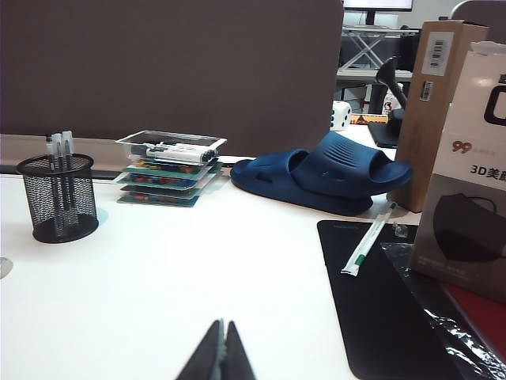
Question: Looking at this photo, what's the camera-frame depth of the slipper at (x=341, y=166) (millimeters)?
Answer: 565 millimetres, roughly.

